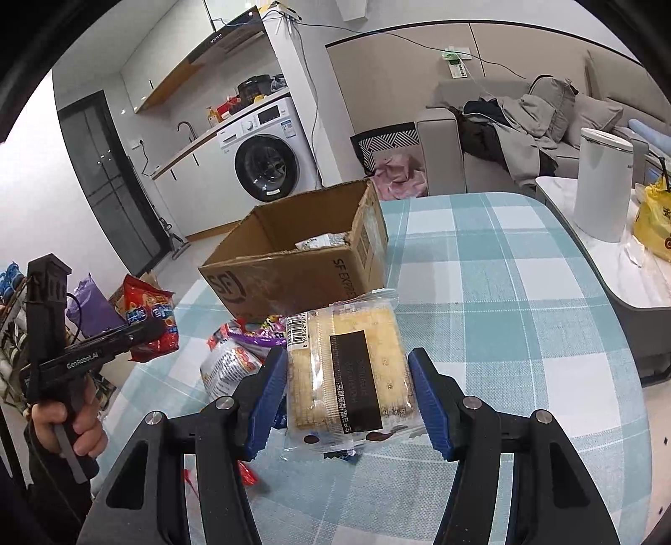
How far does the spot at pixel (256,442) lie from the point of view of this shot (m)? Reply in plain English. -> The spot at pixel (256,442) is at a depth of 0.07 metres.
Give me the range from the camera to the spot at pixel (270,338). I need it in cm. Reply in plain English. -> In this image, the depth of the spot at pixel (270,338) is roughly 23 centimetres.
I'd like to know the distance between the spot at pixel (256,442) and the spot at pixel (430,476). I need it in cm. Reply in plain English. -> Straight-line distance, the spot at pixel (256,442) to the spot at pixel (430,476): 16 centimetres.
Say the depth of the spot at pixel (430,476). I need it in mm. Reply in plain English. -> Seen from the camera, the spot at pixel (430,476) lies at a depth of 149 millimetres.
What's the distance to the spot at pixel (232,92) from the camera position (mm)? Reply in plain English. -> The spot at pixel (232,92) has a depth from the camera of 1690 millimetres.
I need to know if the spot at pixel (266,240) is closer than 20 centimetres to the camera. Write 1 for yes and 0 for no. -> 0
